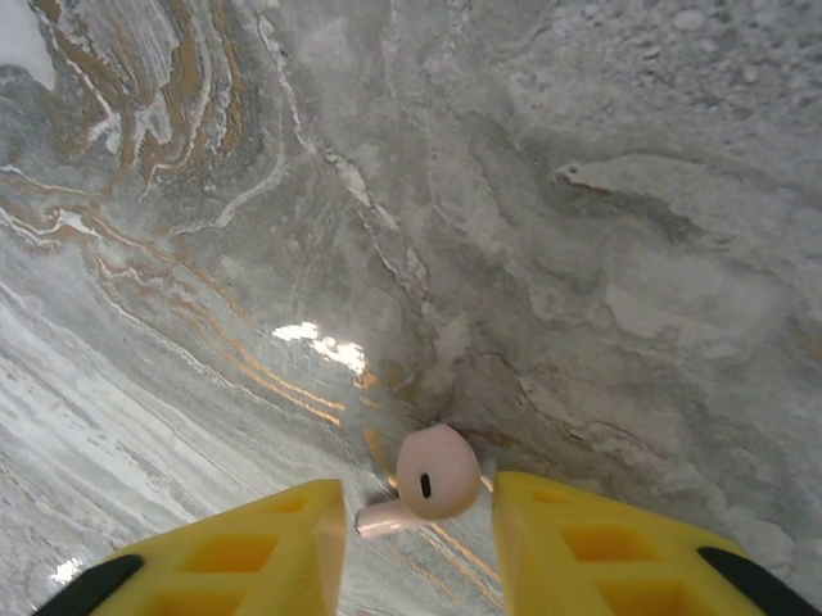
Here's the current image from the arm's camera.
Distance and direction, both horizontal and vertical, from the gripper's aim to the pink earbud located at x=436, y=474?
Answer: 0.3 centimeters right; 1.0 centimeters up
